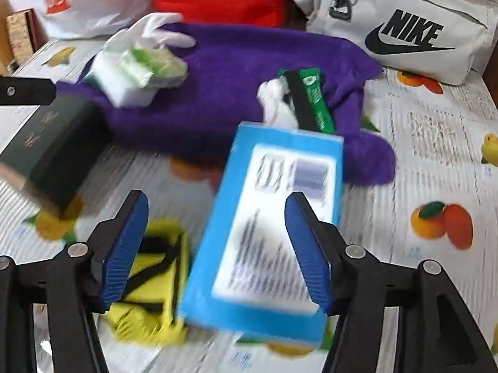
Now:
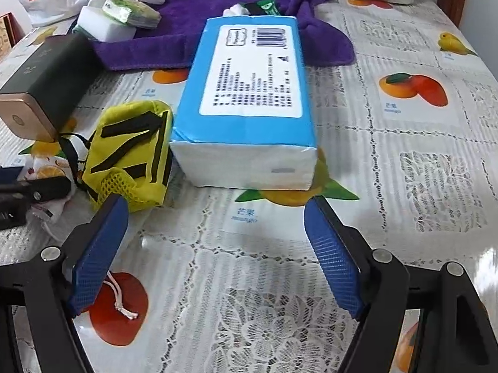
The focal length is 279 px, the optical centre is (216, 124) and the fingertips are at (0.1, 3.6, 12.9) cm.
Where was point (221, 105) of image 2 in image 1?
[236, 290]
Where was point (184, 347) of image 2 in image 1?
out of view
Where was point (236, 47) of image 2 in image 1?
[268, 192]
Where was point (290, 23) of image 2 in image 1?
[335, 152]
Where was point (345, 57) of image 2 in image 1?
[384, 176]
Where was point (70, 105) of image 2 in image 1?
[76, 178]
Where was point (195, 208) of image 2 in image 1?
[196, 345]
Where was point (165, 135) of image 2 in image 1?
[181, 271]
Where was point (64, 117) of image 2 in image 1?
[70, 193]
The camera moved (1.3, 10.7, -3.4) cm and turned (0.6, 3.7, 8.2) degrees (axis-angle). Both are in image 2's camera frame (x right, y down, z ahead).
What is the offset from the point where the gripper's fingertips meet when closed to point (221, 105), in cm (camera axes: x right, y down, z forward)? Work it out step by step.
Match in image 1: (236, 290)
Lens distortion: too large to triangulate
Estimated depth ~ 17.7 cm
Right of the camera = (x - centre x) * depth / focal length = (221 - 216) * 17.7 / 279 = 0.3 cm
Down from the camera = (y - centre y) * depth / focal length = (105 - 124) * 17.7 / 279 = -1.2 cm
Offset = (right, down, depth) - fingertips = (0.3, -1.2, 17.7) - (0.1, 3.6, 12.9) = (0.2, -4.8, 4.8) cm
Between the fingers? no
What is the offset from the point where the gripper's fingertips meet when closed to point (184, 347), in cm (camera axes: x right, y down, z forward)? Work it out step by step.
Match in image 1: out of view, so can't triangulate
Estimated depth ~ 12.6 cm
Right of the camera ~ -1.9 cm
Down from the camera ~ 13.3 cm
Offset = (right, down, depth) - fingertips = (-1.9, 13.3, 12.6) - (0.1, 3.6, 12.9) = (-2.0, 9.7, -0.3) cm
Between the fingers? no
